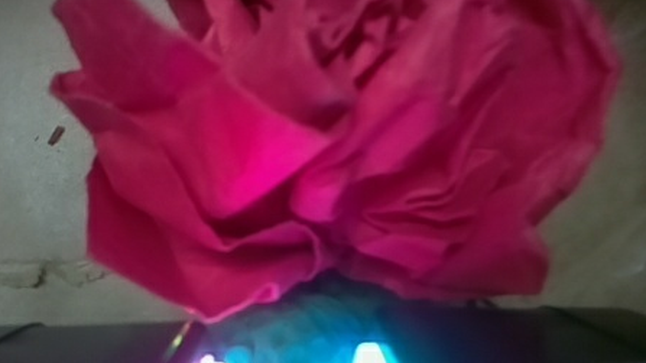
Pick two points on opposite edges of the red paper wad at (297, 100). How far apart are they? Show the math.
Physical span ≈ 5.7 cm
Opposite edges: (78, 119), (615, 74)
Span in pixels = √((615 - 78)² + (119 - 74)²) = 539 px
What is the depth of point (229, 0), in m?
0.056
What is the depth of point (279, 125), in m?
0.038
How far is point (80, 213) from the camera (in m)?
0.083
